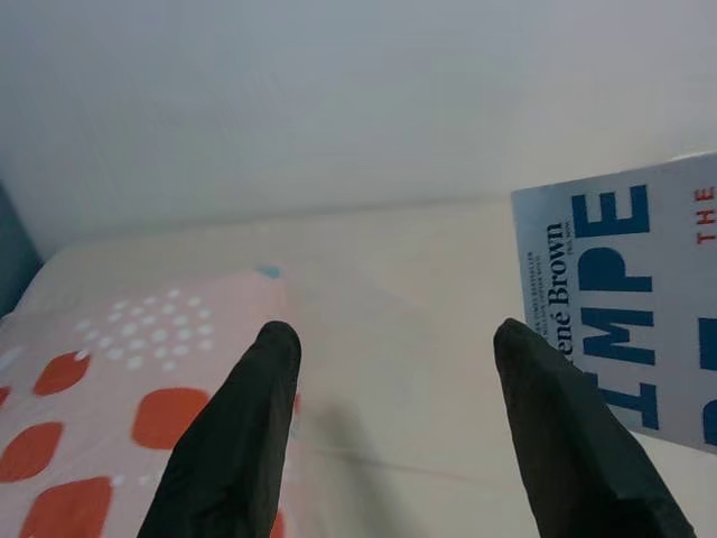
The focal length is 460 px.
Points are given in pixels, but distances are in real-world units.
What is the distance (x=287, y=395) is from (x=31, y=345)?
450 mm

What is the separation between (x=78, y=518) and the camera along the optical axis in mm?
295

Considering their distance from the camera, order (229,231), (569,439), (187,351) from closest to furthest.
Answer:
(569,439), (187,351), (229,231)

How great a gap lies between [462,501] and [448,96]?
0.661m

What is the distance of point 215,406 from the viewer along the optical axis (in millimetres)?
73

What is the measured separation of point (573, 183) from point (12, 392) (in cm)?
45.2

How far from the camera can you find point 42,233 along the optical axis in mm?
790

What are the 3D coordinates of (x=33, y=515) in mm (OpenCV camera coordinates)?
(-214, 160, 295)

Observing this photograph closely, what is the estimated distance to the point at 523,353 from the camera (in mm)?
91

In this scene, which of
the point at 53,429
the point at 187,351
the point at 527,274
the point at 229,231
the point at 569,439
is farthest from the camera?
the point at 229,231

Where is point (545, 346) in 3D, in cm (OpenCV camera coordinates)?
(3.6, 1.6, 9.0)

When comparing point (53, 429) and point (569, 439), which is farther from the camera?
point (53, 429)

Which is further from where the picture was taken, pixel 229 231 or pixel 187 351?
pixel 229 231

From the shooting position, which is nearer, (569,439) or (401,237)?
(569,439)

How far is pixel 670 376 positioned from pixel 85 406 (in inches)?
15.89

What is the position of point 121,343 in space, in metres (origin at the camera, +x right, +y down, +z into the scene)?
(-0.223, 0.069, 0.419)

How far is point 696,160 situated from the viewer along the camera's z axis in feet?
0.657

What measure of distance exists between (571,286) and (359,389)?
0.349m

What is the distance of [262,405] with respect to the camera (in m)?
0.074

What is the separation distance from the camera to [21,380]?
0.388m

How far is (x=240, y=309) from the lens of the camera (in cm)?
48.8

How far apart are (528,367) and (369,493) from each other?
420 mm

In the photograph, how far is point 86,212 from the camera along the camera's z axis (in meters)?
0.791
